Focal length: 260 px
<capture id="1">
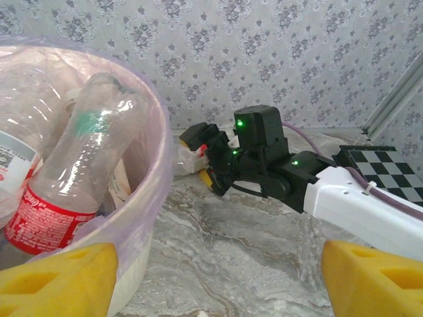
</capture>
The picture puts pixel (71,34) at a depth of 47.1 cm.
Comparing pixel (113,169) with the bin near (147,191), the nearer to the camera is the bin near (147,191).
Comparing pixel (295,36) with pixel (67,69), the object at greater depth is pixel (295,36).
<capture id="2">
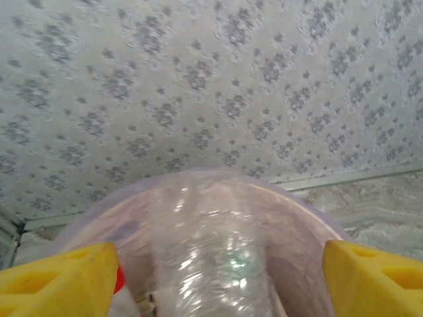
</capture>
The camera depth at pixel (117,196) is 24.7 cm.
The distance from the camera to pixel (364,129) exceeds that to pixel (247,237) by 29.9 cm.
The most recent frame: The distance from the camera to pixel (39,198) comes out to 52.4 cm.
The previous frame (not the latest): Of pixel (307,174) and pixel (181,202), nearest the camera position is pixel (307,174).
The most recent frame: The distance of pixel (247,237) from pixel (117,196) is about 12.9 cm.
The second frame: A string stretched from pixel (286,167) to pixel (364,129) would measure 18.0 cm.
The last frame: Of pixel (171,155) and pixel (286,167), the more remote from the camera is pixel (286,167).
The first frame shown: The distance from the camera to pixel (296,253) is 50.2 cm.
